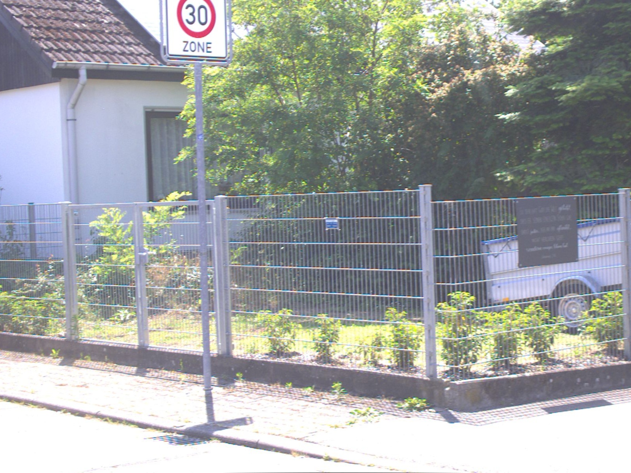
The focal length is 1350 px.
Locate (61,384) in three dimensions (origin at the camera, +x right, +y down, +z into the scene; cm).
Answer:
(-230, 134, 1229)

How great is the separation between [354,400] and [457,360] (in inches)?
33.9

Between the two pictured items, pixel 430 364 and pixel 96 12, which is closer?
pixel 430 364

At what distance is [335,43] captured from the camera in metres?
17.0

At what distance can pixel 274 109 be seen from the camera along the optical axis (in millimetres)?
17641

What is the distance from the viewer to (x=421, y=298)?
17674mm

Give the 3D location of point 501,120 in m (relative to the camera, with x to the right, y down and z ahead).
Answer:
(2.41, -1.49, 17.46)

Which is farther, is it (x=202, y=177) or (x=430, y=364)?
(x=202, y=177)

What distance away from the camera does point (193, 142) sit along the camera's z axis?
21087mm

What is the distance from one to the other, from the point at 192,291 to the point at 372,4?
14.9 ft

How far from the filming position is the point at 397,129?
17859 mm

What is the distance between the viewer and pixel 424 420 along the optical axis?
9.59m

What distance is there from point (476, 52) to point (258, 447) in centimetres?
939

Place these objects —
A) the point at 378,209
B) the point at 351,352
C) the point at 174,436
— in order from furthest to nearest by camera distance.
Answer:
the point at 378,209 → the point at 351,352 → the point at 174,436

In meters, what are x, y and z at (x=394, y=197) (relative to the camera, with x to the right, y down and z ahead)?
(1.06, -0.52, 18.08)

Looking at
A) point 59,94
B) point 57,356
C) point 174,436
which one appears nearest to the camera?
point 174,436

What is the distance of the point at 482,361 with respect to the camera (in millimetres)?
10223

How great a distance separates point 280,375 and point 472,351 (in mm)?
1864

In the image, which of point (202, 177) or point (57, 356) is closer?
point (57, 356)

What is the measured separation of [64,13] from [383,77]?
4.87 meters

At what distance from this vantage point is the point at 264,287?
17.6 metres

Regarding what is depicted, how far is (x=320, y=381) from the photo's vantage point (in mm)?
10947

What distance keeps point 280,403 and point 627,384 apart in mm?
2801
